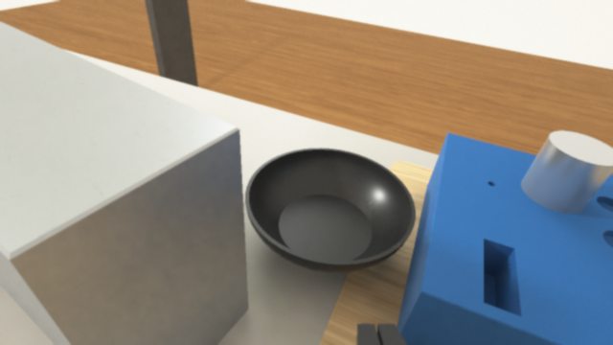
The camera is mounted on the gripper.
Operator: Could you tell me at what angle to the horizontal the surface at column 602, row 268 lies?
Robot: Roughly 0 deg
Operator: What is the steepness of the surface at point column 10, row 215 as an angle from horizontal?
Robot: Roughly 0 deg
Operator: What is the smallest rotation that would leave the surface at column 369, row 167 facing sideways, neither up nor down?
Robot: Roughly 15 deg
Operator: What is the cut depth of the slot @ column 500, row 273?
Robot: Roughly 22mm
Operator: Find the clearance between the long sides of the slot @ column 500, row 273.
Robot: Roughly 14mm
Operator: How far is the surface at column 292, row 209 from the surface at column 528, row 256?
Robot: Roughly 135mm
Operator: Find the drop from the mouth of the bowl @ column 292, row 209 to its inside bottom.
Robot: Roughly 27mm
